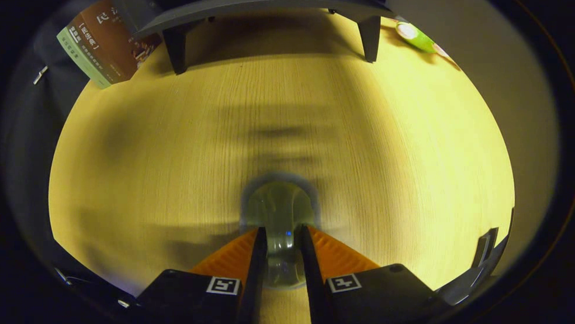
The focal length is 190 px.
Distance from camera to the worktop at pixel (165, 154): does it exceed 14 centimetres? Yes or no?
Yes.

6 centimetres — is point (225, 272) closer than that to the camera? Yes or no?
No.

